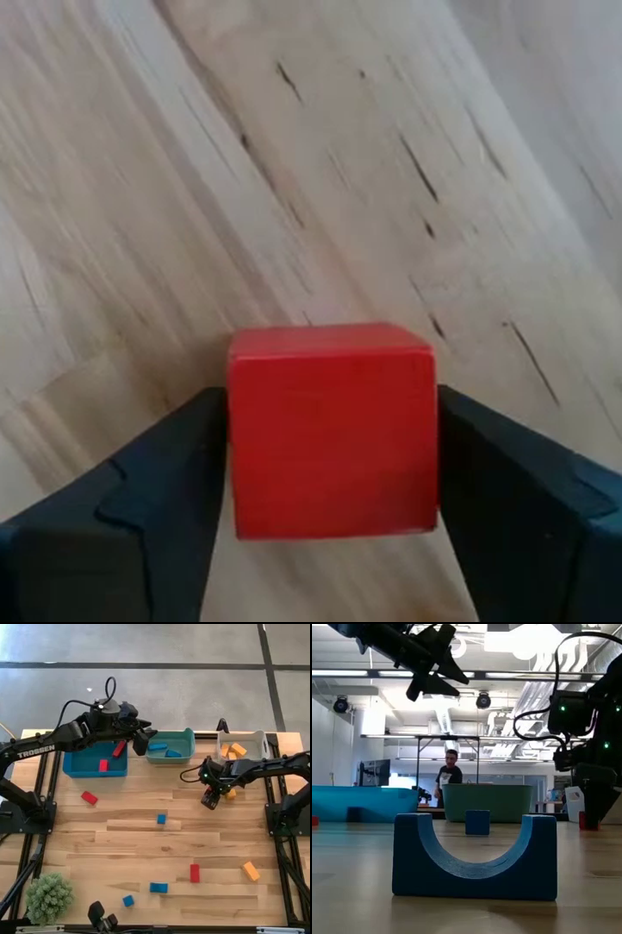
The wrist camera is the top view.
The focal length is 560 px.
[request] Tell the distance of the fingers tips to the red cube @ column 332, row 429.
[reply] It's 2.4 centimeters.
